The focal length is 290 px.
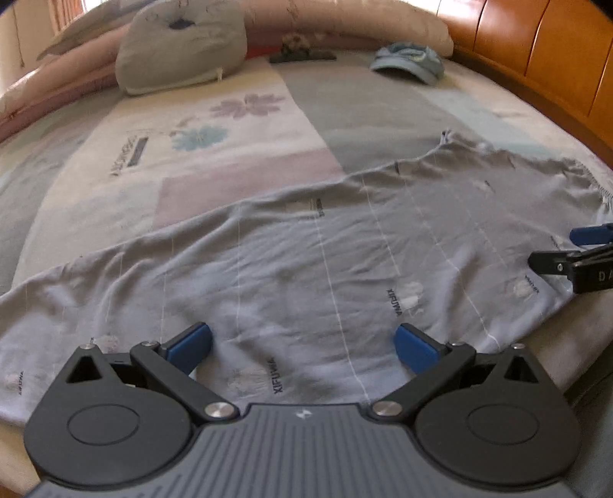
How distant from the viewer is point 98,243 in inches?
7.67

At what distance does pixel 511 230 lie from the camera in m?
0.200

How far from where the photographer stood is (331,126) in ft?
1.028

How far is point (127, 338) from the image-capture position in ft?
0.466

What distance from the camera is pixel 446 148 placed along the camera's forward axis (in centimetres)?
26.3

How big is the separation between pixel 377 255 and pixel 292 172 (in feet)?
0.381

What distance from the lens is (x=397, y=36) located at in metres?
0.647

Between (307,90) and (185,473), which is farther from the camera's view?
(307,90)

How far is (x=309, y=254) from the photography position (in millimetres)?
180

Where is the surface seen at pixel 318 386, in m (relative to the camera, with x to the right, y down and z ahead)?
(0.008, 0.062, 0.129)

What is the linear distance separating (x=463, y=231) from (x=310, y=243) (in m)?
0.121

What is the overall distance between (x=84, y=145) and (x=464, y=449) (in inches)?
20.45

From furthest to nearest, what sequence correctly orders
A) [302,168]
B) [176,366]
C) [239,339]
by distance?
[302,168]
[239,339]
[176,366]

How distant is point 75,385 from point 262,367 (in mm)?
94

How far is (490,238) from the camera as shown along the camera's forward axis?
193 millimetres

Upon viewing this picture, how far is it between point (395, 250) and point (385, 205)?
1.78 inches

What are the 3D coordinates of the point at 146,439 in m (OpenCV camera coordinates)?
(-0.033, 0.038, 0.045)

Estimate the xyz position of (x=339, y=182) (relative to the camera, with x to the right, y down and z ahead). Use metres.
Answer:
(0.029, -0.060, 0.220)

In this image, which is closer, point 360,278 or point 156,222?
point 360,278

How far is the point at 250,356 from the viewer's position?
0.455 feet

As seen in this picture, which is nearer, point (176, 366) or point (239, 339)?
point (176, 366)

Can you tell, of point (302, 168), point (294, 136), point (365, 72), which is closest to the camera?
point (302, 168)

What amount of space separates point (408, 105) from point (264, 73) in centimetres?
29.4
